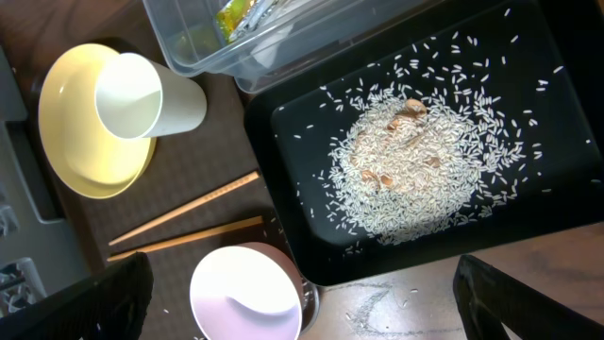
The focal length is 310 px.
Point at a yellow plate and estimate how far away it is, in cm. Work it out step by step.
Pixel: (99, 161)
Opposite edges: (61, 56), (120, 192)
Apparent size = sqrt((120 - 61)^2 + (192 - 56)^2) = 148 px
Physical size ≈ 18.1 cm
Distance = focal length * physical size / apparent size = 310 * 18.1 / 148 = 37.9 cm
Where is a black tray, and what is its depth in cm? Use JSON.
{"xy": [559, 27], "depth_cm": 23.3}
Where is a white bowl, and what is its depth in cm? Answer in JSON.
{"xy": [246, 281], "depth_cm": 33.9}
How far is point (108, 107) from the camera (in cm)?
28.4
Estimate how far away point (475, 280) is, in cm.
8.4
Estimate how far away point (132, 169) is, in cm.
37.6
